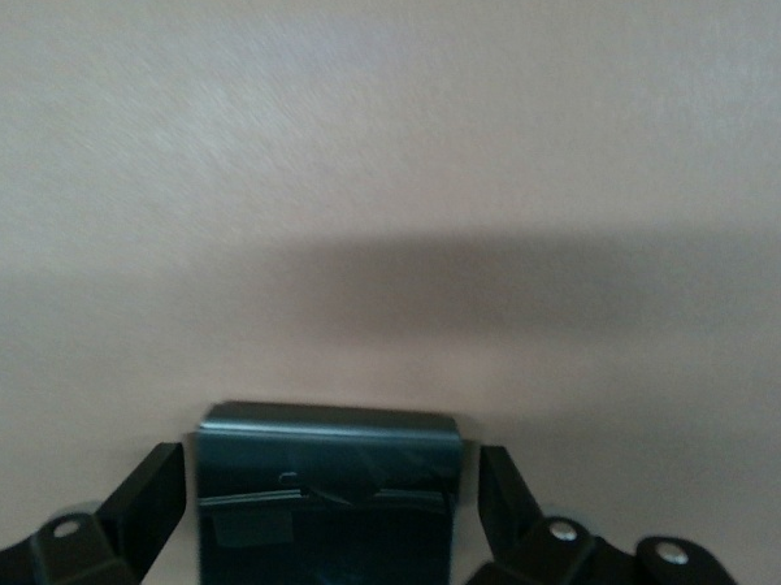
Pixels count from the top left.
> How close are the fingertips to the black phone at (328, 481), distance-wise? Answer in a sentence.
The distance from the fingertips to the black phone at (328, 481) is 3.2 centimetres.
